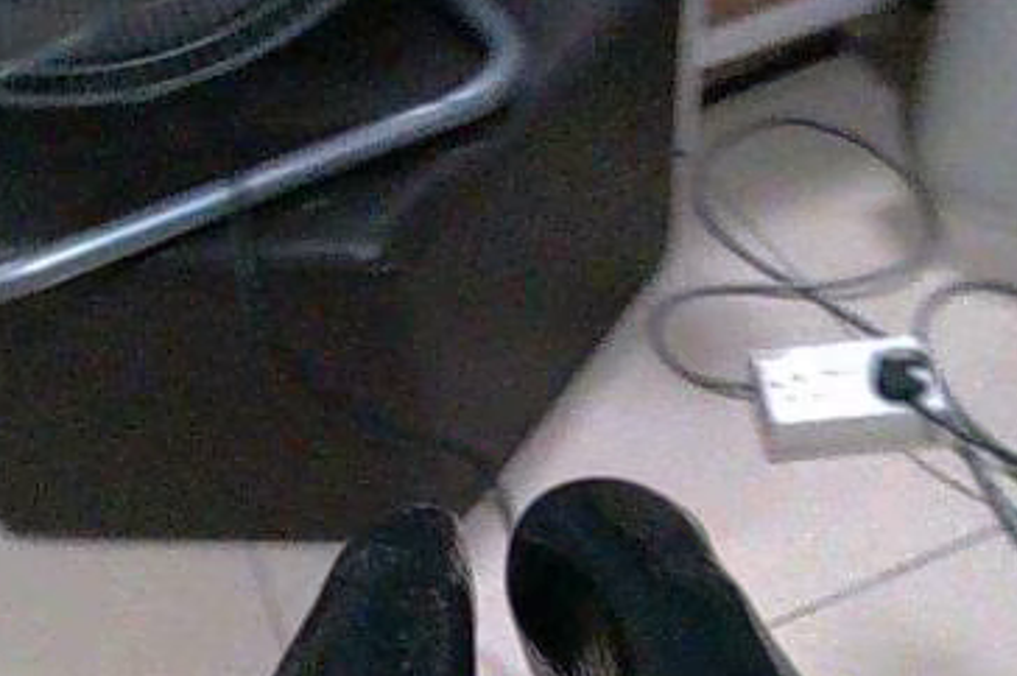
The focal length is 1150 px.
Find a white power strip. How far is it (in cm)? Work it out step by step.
Location: (820, 409)
Opposite edges: (838, 345), (850, 453)
Apparent size = sqrt((850 - 838)**2 + (453 - 345)**2) = 109 px
Real size ~ 8.9 cm
Distance = focal length * real size / apparent size = 1150 * 8.9 / 109 = 93.9 cm
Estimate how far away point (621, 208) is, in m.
0.934
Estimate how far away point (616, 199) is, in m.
0.915
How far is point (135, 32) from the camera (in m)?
0.647
